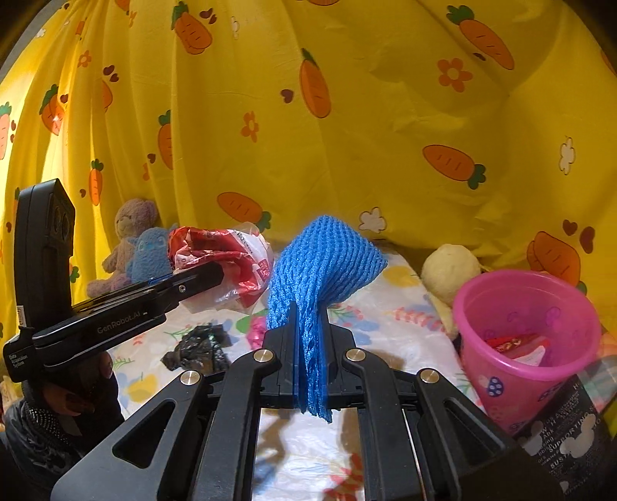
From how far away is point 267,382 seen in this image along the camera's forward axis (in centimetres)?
7.1

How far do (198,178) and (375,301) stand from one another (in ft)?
1.70

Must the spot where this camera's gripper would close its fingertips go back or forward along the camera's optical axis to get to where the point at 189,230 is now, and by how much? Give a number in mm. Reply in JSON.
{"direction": "forward", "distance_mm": 41}

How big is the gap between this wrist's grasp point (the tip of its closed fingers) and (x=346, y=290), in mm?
27

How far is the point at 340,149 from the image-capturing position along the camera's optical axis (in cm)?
44.6

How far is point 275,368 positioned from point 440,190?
1.933 feet

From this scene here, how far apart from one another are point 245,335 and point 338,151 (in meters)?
0.39

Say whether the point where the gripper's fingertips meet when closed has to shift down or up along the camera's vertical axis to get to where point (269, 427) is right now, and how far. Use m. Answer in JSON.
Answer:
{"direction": "down", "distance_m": 0.170}

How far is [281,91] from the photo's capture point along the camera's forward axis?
1.323ft

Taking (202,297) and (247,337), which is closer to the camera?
(202,297)

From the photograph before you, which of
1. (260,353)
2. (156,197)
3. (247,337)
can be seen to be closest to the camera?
(260,353)

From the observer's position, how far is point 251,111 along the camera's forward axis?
50.0 cm

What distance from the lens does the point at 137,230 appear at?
671mm

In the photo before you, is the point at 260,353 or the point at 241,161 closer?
the point at 260,353

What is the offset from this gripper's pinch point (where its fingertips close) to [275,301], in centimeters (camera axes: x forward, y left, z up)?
(-0.1, 1.8, 1.0)

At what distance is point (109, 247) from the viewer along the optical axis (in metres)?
0.72

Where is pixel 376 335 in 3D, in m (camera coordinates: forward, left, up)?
(0.341, -0.108, -0.128)

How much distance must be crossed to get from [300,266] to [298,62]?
1.480 feet

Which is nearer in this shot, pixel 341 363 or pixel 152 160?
pixel 341 363

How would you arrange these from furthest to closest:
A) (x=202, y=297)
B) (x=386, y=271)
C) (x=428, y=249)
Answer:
1. (x=428, y=249)
2. (x=386, y=271)
3. (x=202, y=297)

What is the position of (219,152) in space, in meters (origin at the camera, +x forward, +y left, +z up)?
(0.580, 0.239, 0.274)

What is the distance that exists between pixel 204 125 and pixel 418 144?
554 mm

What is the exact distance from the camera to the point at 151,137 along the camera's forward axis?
1.708 feet

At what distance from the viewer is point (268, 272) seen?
0.561 ft

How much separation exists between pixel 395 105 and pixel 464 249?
1.215 feet

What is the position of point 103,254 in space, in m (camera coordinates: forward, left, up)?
(0.695, 0.813, -0.006)

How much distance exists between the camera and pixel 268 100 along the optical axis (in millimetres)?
427
